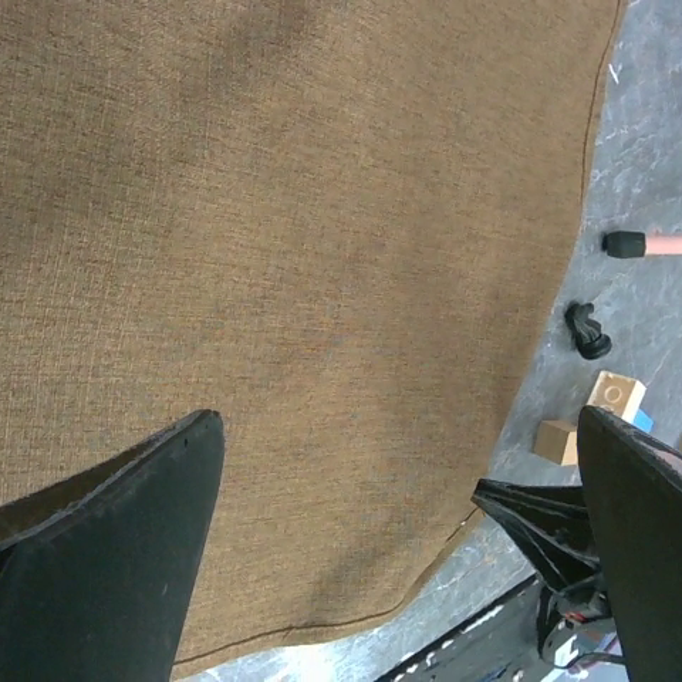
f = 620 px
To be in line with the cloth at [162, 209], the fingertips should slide 3.4 inches to the left.
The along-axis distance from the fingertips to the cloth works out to 3.9 inches.
